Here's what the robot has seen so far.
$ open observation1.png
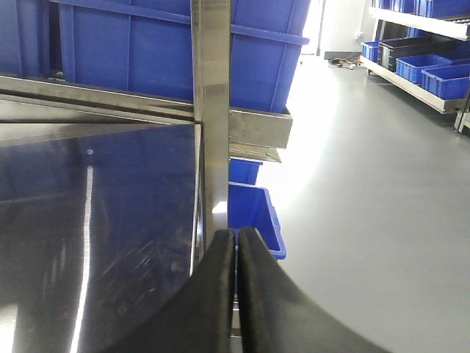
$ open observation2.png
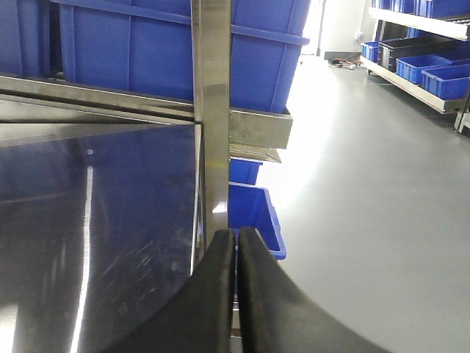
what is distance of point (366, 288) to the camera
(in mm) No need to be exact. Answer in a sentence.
It's roughly 1389 millimeters from the lens.
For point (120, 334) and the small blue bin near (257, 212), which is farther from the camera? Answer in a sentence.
It's the small blue bin near (257, 212).
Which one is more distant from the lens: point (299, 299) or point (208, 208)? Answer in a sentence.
The farther one is point (208, 208).
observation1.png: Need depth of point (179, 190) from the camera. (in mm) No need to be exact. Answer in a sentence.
I'd estimate 452 millimeters.
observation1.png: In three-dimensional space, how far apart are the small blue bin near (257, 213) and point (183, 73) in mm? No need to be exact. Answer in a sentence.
I'd say 695 millimeters.
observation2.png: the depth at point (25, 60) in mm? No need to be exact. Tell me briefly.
About 699 millimeters from the camera.
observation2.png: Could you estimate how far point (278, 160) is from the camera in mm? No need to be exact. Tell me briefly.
About 789 millimeters.
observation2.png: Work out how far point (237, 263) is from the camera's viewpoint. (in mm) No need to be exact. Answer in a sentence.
I'd say 105 millimeters.
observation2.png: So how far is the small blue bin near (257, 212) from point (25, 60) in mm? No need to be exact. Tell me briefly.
Around 843 millimeters, point to point.
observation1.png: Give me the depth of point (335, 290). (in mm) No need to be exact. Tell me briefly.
About 1380 millimeters from the camera.
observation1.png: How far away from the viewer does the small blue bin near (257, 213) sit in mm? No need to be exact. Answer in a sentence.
It's about 1292 millimeters away.
